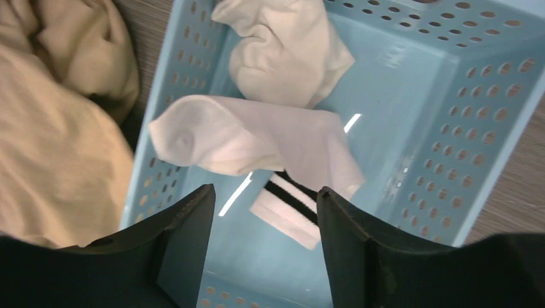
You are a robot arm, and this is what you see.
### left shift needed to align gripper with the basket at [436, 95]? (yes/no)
No.

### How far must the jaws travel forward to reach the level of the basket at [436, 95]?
Roughly 10 cm.

